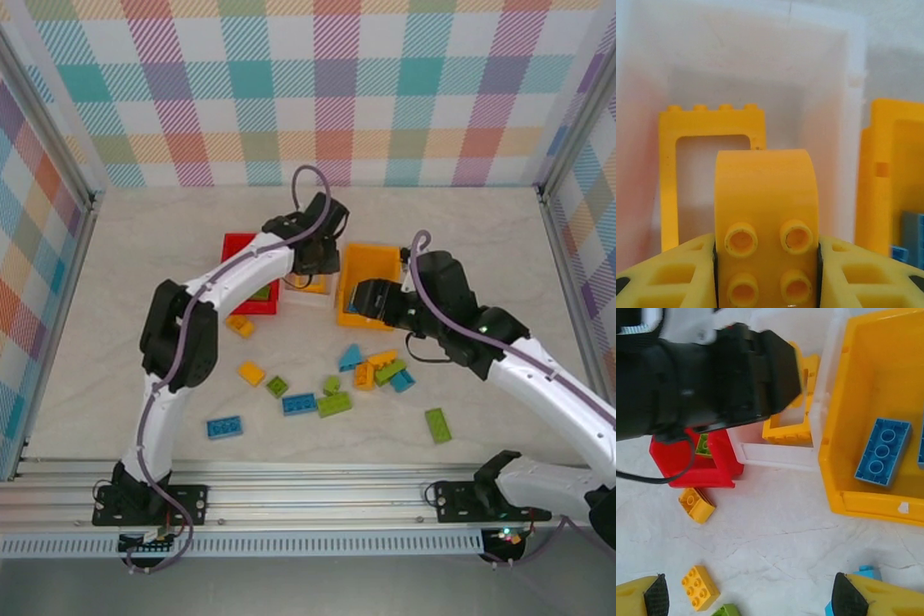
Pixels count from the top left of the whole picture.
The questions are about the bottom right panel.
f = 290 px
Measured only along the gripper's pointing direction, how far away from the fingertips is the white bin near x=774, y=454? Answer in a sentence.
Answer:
Along the tool axis, the white bin near x=774, y=454 sits beyond the tool tip by 23.9cm.
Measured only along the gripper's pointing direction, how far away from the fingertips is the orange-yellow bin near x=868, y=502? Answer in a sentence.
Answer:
Along the tool axis, the orange-yellow bin near x=868, y=502 sits beyond the tool tip by 15.2cm.
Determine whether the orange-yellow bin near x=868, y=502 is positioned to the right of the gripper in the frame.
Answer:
Yes.
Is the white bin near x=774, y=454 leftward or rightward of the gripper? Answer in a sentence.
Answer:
The side of the gripper that the white bin near x=774, y=454 is on is the right.
